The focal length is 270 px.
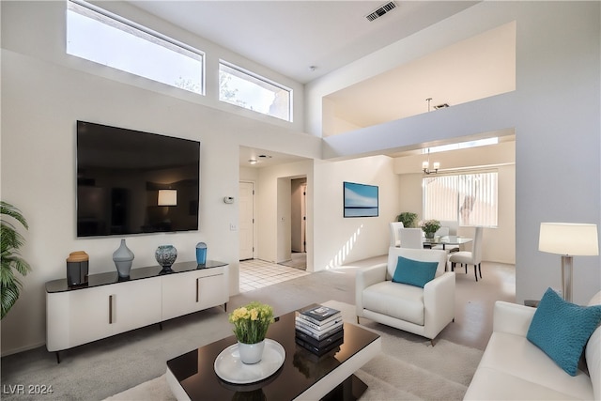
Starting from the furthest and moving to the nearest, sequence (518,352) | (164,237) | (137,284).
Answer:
(164,237) → (137,284) → (518,352)

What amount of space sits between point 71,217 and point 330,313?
2.86 meters

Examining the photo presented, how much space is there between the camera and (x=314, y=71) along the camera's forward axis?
18.3 feet

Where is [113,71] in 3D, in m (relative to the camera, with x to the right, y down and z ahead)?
(-2.38, -1.63, 3.48)

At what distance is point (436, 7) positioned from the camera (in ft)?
12.6

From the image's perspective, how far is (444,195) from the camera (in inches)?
306

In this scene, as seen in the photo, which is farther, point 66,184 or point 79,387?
point 66,184

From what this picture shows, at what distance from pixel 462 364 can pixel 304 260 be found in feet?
16.1

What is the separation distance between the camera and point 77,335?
8.09ft

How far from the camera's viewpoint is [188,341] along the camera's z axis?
9.27 ft

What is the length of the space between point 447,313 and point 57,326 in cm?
369

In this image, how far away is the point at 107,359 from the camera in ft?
8.11

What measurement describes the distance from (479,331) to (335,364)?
213 centimetres

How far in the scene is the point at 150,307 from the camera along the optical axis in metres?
2.92

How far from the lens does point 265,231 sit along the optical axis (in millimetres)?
7059

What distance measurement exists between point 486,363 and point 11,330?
3.95m

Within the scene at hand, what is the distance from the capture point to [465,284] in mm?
4812

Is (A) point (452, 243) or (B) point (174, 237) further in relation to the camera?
(A) point (452, 243)

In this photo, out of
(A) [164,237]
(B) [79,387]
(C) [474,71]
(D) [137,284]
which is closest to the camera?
(B) [79,387]

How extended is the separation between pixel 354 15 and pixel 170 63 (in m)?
2.81

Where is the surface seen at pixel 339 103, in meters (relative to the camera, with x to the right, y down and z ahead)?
(0.89, -2.22, 6.29)

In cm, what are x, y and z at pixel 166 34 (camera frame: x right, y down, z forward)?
(-199, -247, 408)
